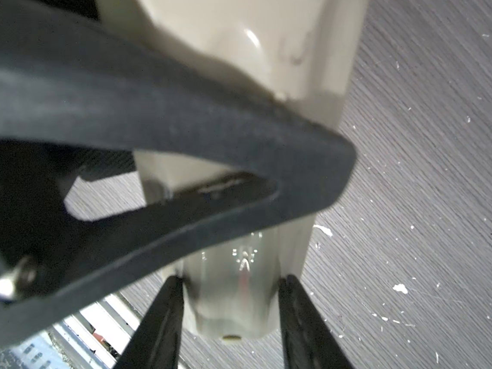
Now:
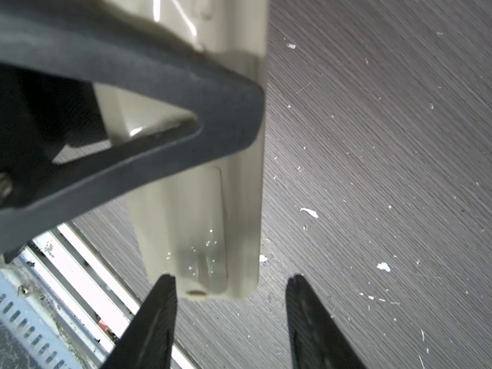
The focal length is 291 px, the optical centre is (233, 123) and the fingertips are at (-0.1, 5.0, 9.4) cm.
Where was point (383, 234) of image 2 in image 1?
[403, 255]
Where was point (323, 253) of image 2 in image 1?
[336, 272]
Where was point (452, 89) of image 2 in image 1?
out of view
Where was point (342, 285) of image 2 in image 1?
[355, 305]
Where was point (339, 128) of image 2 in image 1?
[361, 140]
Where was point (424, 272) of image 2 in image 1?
[443, 296]
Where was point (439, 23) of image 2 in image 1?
[485, 23]
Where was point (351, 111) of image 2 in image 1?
[375, 121]
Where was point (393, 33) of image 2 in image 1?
[431, 33]
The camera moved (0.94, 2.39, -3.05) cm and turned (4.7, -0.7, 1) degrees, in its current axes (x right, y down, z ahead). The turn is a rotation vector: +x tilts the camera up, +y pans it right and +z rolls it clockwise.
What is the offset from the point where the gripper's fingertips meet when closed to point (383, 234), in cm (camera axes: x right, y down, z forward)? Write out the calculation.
Match in image 1: (403, 255)
Lens distortion: small
With the camera's turn undone = (403, 255) rotated by (-4.7, 0.7, -1) degrees = (418, 283)
Parallax in y = 283 - 234 = 49 px
Pixels from centre = 283 - 123 = 160 px
Depth = (focal length · move down - pixels from centre · move ahead) / parallax = (291 · 2.39 - 160 · (-3.05)) / 49 = (695.49 - (-488)) / 49 = 1183.49 / 49 = 24.2 cm
Right of the camera ≈ 12.7 cm
Down from the camera ≈ 8.7 cm
From the fingertips = (right, down, depth) - fingertips = (12.7, 8.7, 24.2) - (-0.1, 5.0, 9.4) = (12.8, 3.7, 14.8) cm
If I closed now, would that point be between the fingertips? no
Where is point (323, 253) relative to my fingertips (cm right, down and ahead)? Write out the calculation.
Match in image 1: (336, 272)
Lens distortion: small
With the camera's turn undone = (336, 272) rotated by (-4.7, 0.7, -1) degrees = (348, 302)
Parallax in y = 302 - 253 = 49 px
Pixels from centre = 302 - 123 = 179 px
Depth = (focal length · move down - pixels from centre · move ahead) / parallax = (291 · 2.39 - 179 · (-3.05)) / 49 = (695.49 - (-545.95)) / 49 = 1241.44 / 49 = 25.3 cm
Right of the camera ≈ 7.9 cm
Down from the camera ≈ 10.6 cm
From the fingertips = (right, down, depth) - fingertips = (7.9, 10.6, 25.3) - (-0.1, 5.0, 9.4) = (8.0, 5.6, 15.9) cm
If I closed now, would that point be between the fingertips? no
